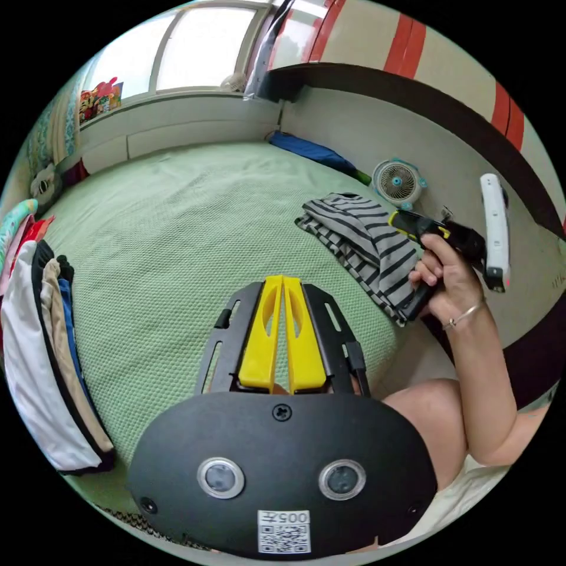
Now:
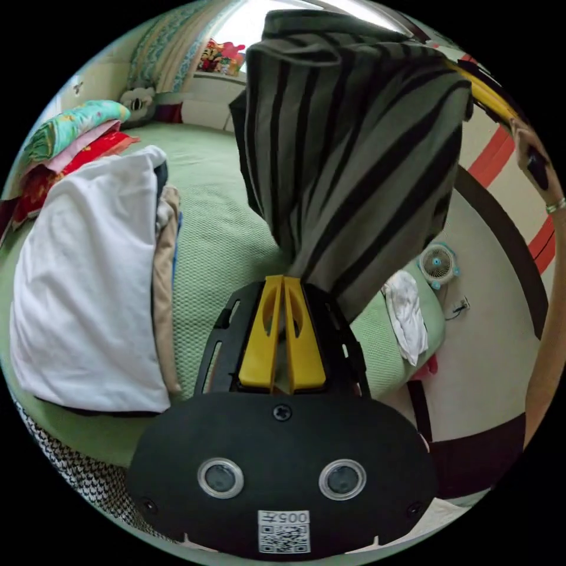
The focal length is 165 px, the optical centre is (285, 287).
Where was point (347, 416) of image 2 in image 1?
on the gripper
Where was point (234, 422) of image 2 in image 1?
on the gripper
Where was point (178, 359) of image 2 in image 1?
[101, 416]
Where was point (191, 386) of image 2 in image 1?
[118, 438]
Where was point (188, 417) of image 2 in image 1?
on the gripper
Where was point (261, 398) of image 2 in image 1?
on the gripper
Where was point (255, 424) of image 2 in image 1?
on the gripper
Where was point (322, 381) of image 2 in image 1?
on the gripper
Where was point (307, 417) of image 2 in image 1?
on the gripper
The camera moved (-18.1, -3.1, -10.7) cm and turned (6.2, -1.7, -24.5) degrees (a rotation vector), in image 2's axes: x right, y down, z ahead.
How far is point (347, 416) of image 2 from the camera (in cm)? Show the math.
Match in image 1: it moves with the camera, so can't triangulate
Depth by eye ≈ 4.4 cm
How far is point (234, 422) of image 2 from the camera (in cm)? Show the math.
Match in image 1: it moves with the camera, so can't triangulate
Depth by eye ≈ 4.2 cm
